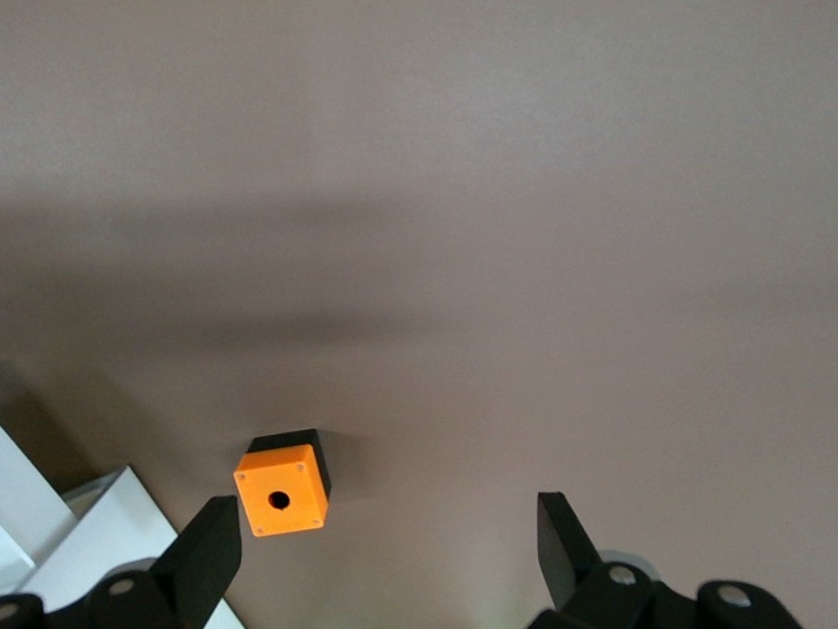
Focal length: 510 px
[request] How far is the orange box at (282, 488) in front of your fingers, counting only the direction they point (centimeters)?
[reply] Along the gripper's pointing direction, the orange box at (282, 488) lies ahead of the fingertips by 31.8 cm.
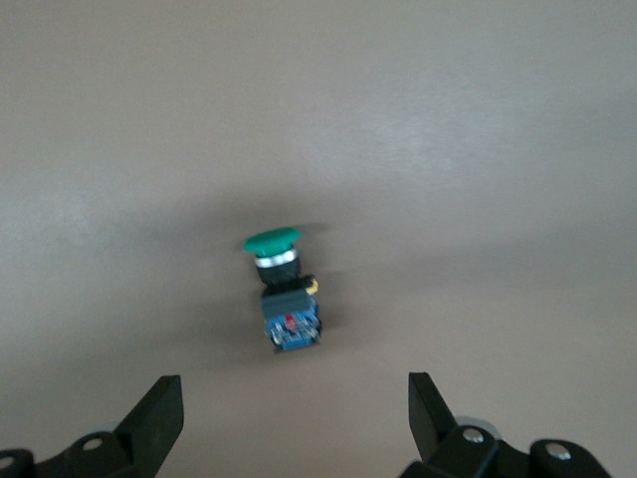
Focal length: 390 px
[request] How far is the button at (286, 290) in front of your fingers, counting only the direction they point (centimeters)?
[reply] Along the gripper's pointing direction, the button at (286, 290) lies ahead of the fingertips by 10.3 cm.
